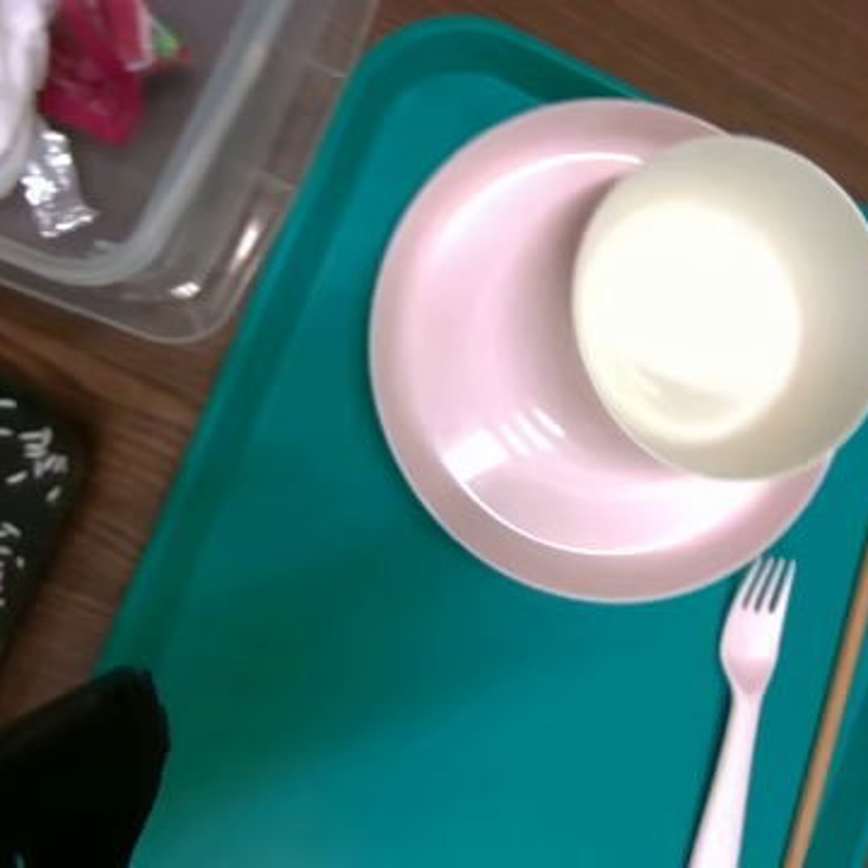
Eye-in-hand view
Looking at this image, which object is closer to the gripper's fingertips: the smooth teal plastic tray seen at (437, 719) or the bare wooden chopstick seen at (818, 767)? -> the smooth teal plastic tray
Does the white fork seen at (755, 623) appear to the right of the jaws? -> yes
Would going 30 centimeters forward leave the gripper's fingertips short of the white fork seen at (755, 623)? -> no
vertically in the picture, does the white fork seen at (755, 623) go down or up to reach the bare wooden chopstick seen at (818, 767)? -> down
